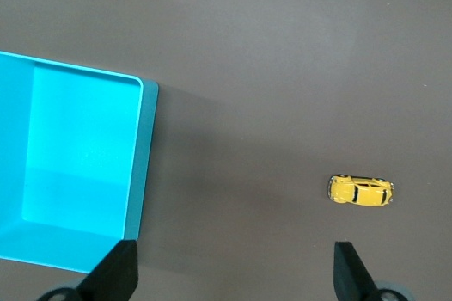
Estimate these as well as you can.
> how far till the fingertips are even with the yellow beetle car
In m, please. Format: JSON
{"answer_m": 0.392}
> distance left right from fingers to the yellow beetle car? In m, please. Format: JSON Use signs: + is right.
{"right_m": 0.171}
